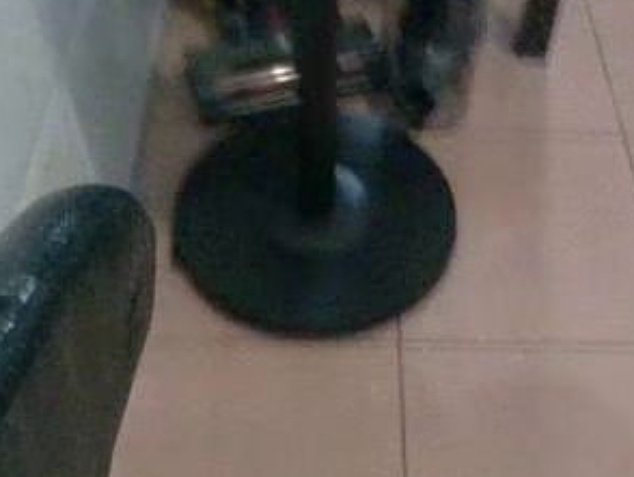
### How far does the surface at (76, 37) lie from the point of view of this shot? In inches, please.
27.5 in.

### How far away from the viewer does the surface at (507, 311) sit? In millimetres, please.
864 mm.

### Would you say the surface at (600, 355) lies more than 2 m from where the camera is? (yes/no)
No.

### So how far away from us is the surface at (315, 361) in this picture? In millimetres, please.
836 mm.

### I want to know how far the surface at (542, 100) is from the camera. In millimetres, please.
1013 mm.

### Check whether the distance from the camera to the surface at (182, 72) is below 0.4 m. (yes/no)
No.

